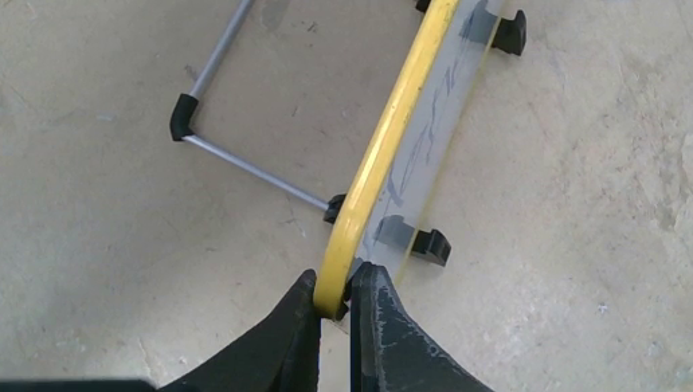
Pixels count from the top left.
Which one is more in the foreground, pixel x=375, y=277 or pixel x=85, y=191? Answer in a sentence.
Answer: The closer one is pixel x=375, y=277.
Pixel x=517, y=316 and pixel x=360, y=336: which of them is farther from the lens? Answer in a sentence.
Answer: It's pixel x=517, y=316.
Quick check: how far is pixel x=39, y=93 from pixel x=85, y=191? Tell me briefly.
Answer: Just about 59 millimetres.
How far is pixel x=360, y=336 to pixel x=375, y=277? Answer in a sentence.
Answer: It comes to 33 millimetres.
